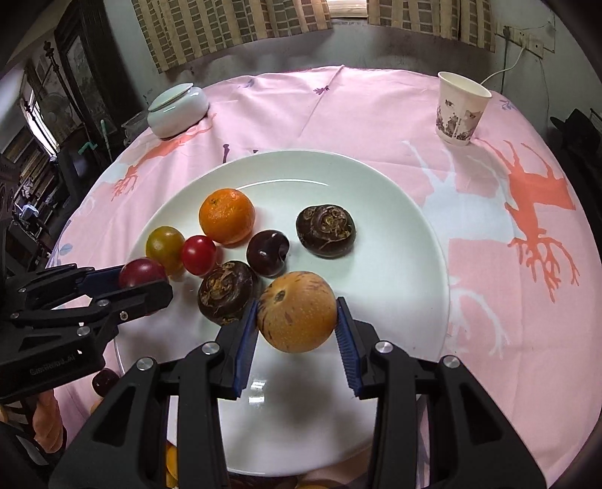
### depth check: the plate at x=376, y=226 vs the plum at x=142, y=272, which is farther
plate

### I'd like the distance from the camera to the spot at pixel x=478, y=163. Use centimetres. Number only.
19.6

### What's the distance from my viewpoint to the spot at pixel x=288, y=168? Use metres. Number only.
0.209

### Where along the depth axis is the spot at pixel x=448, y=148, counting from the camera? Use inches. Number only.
8.7

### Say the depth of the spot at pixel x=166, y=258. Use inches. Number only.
6.5

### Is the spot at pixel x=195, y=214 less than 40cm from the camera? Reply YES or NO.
YES

